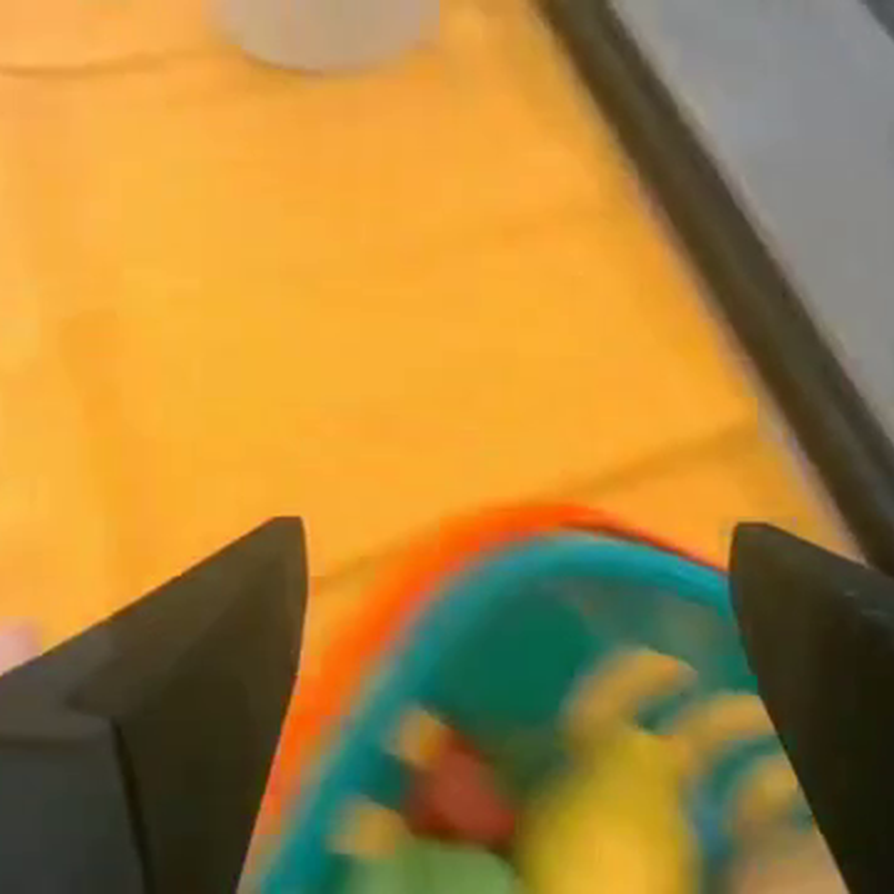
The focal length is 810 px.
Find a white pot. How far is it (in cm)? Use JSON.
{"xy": [316, 36], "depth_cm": 31.3}
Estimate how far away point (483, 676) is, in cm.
19.0
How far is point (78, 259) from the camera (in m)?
0.289
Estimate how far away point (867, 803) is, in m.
0.077
